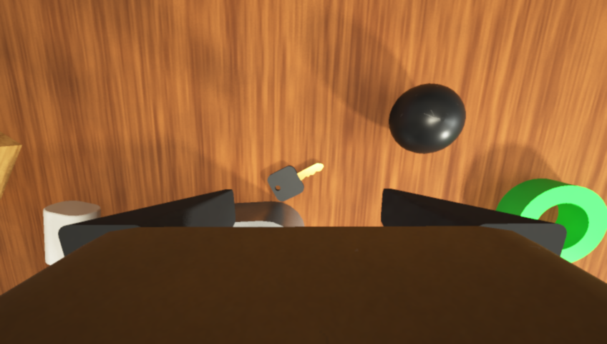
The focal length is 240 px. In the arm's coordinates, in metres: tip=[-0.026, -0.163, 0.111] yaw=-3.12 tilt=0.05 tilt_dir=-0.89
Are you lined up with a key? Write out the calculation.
Key: at (290, 180)
Spot straight below the gripper: (309, 182)
Gap right in the image ≈ -0.013 m
Gap up in the image ≈ 0.002 m
Image right, in the arm's axes = (cos(yaw), sin(yaw)) = (cos(-3.12), sin(-3.12)) = (-1.000, -0.022)
Image up, in the arm's axes = (-sin(yaw), cos(yaw)) = (0.022, -1.000)
Move = gap right × image right + gap up × image up = -0.013 × (-1.000, -0.022) + 0.002 × (0.022, -1.000) = (0.013, -0.002) m
New position = tip + move = (-0.026, -0.163) + (0.013, -0.002) = (-0.013, -0.165) m
Distance to move = √(0.013² + (-0.002)²) = 0.013 m
Lined up (within 0.02 m)? 0.013 < 0.02, so yes
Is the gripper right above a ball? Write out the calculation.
Ball: at (427, 118)
Spot straight below the gripper: (309, 182)
Gap right in the image ≈ 0.061 m
Gap up in the image ≈ 0.044 m
Image right, in the arm's axes = (cos(yaw), sin(yaw)) = (cos(-3.12), sin(-3.12)) = (-1.000, -0.022)
Image up, in the arm's axes = (-sin(yaw), cos(yaw)) = (0.022, -1.000)
Move = gap right × image right + gap up × image up = 0.061 × (-1.000, -0.022) + 0.044 × (0.022, -1.000) = (-0.060, -0.045) m
New position = tip + move = (-0.026, -0.163) + (-0.060, -0.045) = (-0.086, -0.208) m
Distance to move = √((-0.060)² + (-0.045)²) = 0.075 m
Lined up (within 0.02 m)? 0.075 ≥ 0.02, so no
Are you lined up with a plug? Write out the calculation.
Plug: at (61, 218)
Spot straight below the gripper: (309, 182)
Gap right in the image ≈ -0.166 m
Gap up in the image ≈ -0.020 m
Image right, in the arm's axes = (cos(yaw), sin(yaw)) = (cos(-3.12), sin(-3.12)) = (-1.000, -0.022)
Image up, in the arm's axes = (-sin(yaw), cos(yaw)) = (0.022, -1.000)
Move = gap right × image right + gap up × image up = -0.166 × (-1.000, -0.022) + (-0.020) × (0.022, -1.000) = (0.166, 0.024) m
New position = tip + move = (-0.026, -0.163) + (0.166, 0.024) = (0.140, -0.139) m
Distance to move = √(0.166² + 0.024²) = 0.168 m
Lined up (within 0.02 m)? 0.168 ≥ 0.02, so no
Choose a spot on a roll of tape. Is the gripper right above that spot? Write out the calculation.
Roll of tape: at (573, 216)
Spot straight below the gripper: (309, 182)
Gap right in the image ≈ 0.175 m
Gap up in the image ≈ -0.019 m
Image right, in the arm's axes = (cos(yaw), sin(yaw)) = (cos(-3.12), sin(-3.12)) = (-1.000, -0.022)
Image up, in the arm's axes = (-sin(yaw), cos(yaw)) = (0.022, -1.000)
Move = gap right × image right + gap up × image up = 0.175 × (-1.000, -0.022) + (-0.019) × (0.022, -1.000) = (-0.175, 0.015) m
New position = tip + move = (-0.026, -0.163) + (-0.175, 0.015) = (-0.201, -0.148) m
Distance to move = √((-0.175)² + 0.015²) = 0.176 m
Lined up (within 0.02 m)? 0.176 ≥ 0.02, so no
